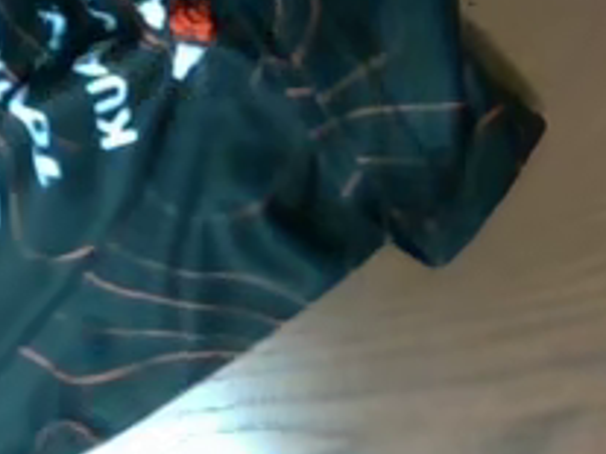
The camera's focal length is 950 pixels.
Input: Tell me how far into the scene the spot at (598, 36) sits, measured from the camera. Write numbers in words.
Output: thirteen inches
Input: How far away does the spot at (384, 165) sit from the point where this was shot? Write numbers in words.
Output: thirteen inches
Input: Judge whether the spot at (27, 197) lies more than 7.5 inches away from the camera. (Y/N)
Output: Y
